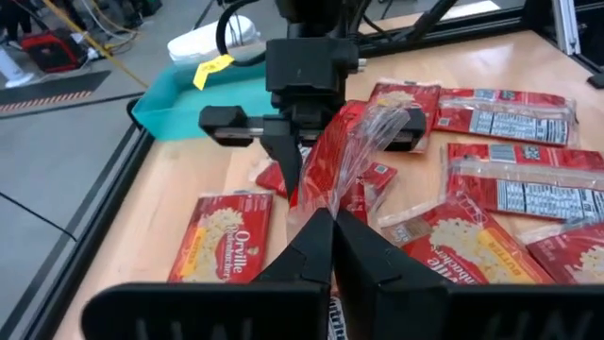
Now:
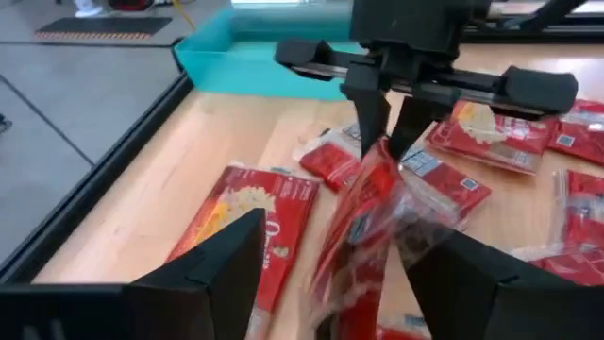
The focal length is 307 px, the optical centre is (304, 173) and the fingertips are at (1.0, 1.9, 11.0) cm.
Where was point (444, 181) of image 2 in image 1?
[362, 171]
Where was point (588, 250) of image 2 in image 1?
[459, 195]
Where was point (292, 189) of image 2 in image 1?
[253, 203]
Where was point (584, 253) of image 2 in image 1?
[457, 197]
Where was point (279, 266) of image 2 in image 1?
[254, 261]
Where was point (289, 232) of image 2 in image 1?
[257, 235]
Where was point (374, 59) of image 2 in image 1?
[284, 115]
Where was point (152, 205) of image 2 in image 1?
[144, 244]
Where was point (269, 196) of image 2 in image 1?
[237, 213]
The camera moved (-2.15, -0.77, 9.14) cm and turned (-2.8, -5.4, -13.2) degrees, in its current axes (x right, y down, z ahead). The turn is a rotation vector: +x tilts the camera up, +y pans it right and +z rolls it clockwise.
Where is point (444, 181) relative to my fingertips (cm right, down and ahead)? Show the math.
Match in image 1: (362, 171)
Lens distortion: small
Without the rotation = (362, 171) rotated by (2.8, 5.4, 13.2) degrees = (393, 173)
Shift in x = 393 - 444 = -51 px
Pixels from centre = 393 - 304 = 89 px
Depth = (focal length * move right - pixels from centre * move ahead) / shift = (307 * (-2.15) - 89 * 9.14) / (-51) = (-660.05 - 813.46) / (-51) = -1473.51 / (-51) = 28.9 cm
Right of the camera = (x - centre x) * depth / focal length = (444 - 304) * 28.9 / 307 = 13.2 cm
Down from the camera = (y - centre y) * depth / focal length = (181 - 173) * 28.9 / 307 = 0.8 cm
From the fingertips = (right, down, depth) - fingertips = (13.2, 0.8, 28.9) - (1.0, 1.9, 11.0) = (12.2, -1.1, 17.9) cm
If I closed now, would that point be between the fingertips? no
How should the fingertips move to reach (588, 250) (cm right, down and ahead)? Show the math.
Match in image 1: (459, 195)
Lens distortion: small
Without the rotation = (459, 195) rotated by (2.8, 5.4, 13.2) degrees = (488, 221)
Shift in x = 488 - 588 = -100 px
Pixels from centre = 488 - 304 = 184 px
Depth = (focal length * move right - pixels from centre * move ahead) / shift = (307 * (-2.15) - 184 * 9.14) / (-100) = (-660.05 - 1681.76) / (-100) = -2341.81 / (-100) = 23.4 cm
Right of the camera ≈ 22.0 cm
Down from the camera ≈ 6.0 cm
From the fingertips = (right, down, depth) - fingertips = (22.0, 6.0, 23.4) - (1.0, 1.9, 11.0) = (21.0, 4.1, 12.4) cm
If I closed now, would that point be between the fingertips? no
